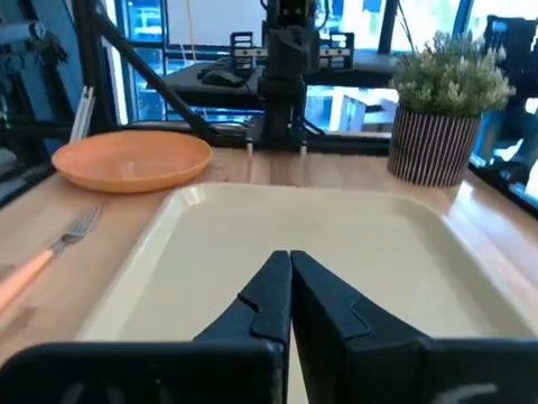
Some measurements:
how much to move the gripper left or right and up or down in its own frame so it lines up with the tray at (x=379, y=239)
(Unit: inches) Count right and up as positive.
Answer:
[+5.3, -5.5]
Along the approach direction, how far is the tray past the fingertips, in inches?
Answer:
11.7
